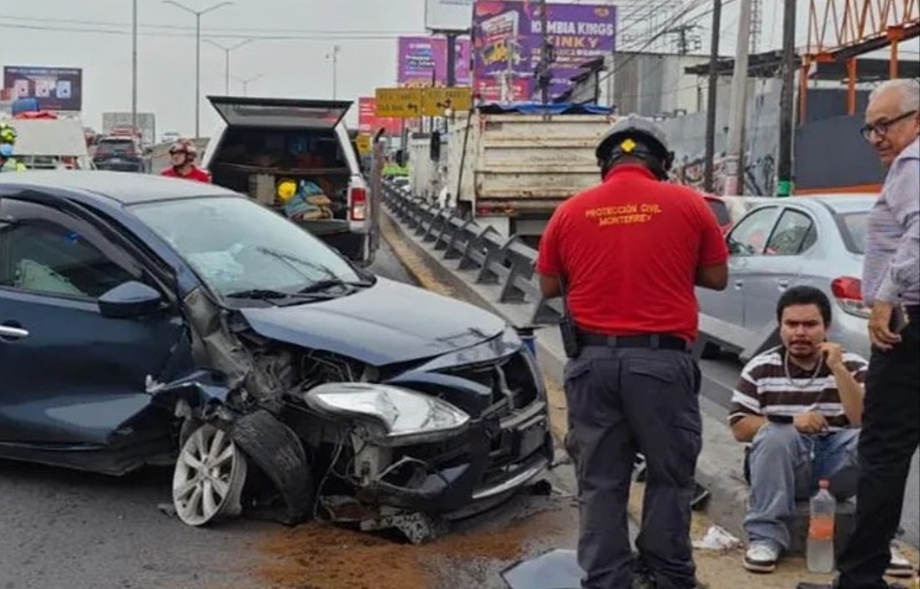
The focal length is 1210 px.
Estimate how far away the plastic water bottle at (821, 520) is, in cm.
465.2
